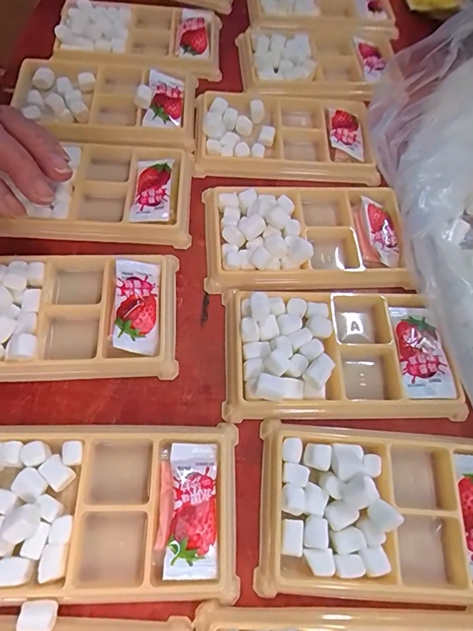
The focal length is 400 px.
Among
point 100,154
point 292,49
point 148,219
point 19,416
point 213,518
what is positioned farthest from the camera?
point 292,49

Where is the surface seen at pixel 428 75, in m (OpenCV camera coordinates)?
(0.125, -0.157, 0.264)

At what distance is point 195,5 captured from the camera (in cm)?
35.3

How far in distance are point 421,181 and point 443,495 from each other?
0.641ft

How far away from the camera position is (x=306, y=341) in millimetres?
234

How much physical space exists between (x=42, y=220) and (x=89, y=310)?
7.2 cm

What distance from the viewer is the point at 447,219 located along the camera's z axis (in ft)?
0.881

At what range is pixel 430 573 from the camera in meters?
0.202

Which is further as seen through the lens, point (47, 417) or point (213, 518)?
point (47, 417)

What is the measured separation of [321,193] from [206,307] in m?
0.119

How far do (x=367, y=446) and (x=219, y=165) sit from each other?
8.19 inches

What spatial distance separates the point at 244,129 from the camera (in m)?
0.305

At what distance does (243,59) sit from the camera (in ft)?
1.111

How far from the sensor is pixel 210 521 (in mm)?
192

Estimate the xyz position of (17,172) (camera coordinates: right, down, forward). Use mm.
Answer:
(-115, -75, 213)

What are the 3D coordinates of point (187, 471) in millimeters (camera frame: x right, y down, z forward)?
(-24, 77, 199)

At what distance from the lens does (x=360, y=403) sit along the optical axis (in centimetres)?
22.0

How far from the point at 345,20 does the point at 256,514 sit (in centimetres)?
39.9

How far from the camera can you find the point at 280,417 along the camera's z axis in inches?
8.72

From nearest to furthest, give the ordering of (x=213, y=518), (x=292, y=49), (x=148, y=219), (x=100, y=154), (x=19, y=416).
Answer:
1. (x=213, y=518)
2. (x=19, y=416)
3. (x=148, y=219)
4. (x=100, y=154)
5. (x=292, y=49)

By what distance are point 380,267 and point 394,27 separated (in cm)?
25.5

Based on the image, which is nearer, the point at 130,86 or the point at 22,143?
the point at 22,143

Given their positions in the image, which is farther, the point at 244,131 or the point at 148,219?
the point at 244,131
